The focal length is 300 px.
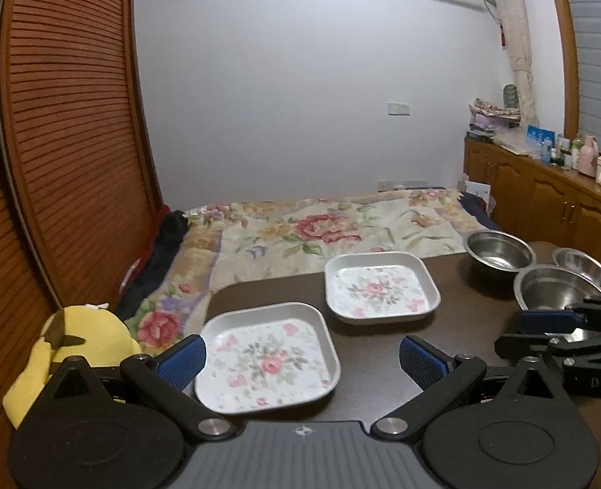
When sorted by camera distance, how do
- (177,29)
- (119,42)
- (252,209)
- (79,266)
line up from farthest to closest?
(177,29), (252,209), (119,42), (79,266)

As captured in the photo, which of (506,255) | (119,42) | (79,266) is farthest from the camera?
(119,42)

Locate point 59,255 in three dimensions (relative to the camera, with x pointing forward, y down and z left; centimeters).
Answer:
(57.8, 1.2, 60.7)

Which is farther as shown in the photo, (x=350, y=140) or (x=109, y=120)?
(x=350, y=140)

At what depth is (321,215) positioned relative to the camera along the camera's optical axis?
4.466 feet

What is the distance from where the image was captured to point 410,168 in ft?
7.200

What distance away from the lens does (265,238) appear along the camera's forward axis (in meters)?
1.201

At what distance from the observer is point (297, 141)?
6.780ft

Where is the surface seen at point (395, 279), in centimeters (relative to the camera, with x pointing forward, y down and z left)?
(43.1, 5.1, -14.1)

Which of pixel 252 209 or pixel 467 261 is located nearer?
pixel 467 261

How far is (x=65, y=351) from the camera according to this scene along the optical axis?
0.431 metres

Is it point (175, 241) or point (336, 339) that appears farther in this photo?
point (175, 241)

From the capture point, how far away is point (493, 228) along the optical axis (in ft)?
3.827

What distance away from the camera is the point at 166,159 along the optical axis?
204.0cm

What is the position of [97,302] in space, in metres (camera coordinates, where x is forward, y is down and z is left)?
(0.722, 0.157, 0.593)

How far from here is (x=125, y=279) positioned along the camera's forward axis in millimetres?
895

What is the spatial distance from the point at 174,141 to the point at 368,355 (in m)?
2.140

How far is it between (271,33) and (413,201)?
4.896ft

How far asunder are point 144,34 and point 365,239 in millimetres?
2114

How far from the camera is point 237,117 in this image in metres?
1.959

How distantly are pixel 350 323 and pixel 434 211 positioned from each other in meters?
1.139

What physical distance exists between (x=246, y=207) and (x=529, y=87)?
7.054 feet

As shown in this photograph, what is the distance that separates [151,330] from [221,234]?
604 millimetres
